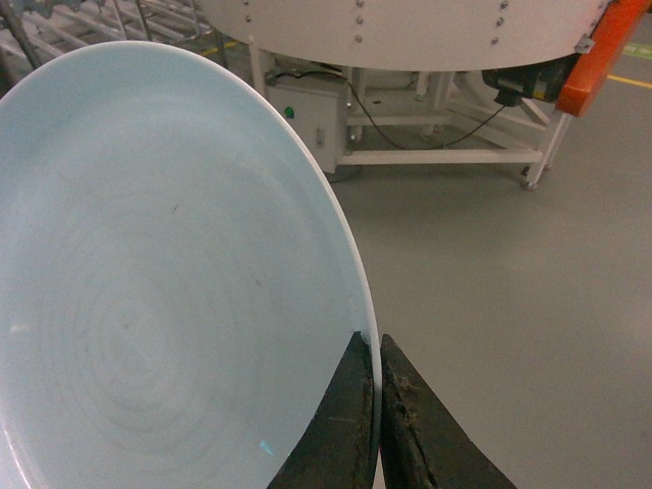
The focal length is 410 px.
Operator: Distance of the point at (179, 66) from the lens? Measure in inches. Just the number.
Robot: 4.4
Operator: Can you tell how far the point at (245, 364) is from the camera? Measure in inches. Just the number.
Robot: 4.7
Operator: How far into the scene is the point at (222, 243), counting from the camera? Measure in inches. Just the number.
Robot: 4.8
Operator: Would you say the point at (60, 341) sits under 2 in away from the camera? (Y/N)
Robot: N
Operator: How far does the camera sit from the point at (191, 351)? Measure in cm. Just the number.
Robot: 12.7
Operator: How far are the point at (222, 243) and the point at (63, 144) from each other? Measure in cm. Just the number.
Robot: 6.9
